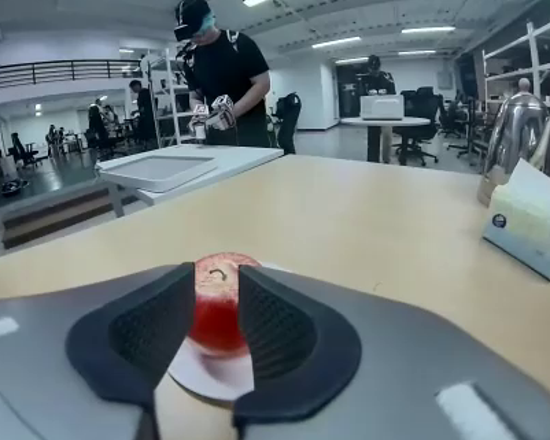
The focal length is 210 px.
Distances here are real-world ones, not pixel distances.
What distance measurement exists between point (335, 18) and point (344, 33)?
0.93 metres

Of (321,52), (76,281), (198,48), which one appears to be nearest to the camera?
(76,281)

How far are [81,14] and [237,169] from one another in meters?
3.38

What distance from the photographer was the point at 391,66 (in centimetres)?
431.9

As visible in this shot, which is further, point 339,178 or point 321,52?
point 321,52

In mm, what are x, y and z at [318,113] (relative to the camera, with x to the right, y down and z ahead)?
(1153, -2476, 4627)

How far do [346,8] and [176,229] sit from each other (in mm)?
4456

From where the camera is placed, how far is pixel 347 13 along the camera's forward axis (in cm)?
284.9

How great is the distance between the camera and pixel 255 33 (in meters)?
3.31

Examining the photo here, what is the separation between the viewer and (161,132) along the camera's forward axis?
2.76 metres

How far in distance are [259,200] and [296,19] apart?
4485 millimetres

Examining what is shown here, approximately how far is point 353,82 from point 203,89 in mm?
5190

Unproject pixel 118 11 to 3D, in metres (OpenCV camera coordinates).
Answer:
(-2.038, -2.837, 1.383)

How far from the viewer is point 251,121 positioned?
3.353 feet

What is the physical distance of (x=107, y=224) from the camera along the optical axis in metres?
0.33

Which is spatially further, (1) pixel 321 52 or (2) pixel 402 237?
(1) pixel 321 52

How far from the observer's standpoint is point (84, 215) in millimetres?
1608

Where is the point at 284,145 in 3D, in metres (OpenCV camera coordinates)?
(0.132, -0.831, 2.303)

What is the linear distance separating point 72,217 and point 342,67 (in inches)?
247.33

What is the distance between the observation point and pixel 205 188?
492 millimetres

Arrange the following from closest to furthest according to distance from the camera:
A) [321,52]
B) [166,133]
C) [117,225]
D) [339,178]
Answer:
[117,225] → [339,178] → [166,133] → [321,52]

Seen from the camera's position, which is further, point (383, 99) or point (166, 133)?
point (166, 133)

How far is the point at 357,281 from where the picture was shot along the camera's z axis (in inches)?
9.48
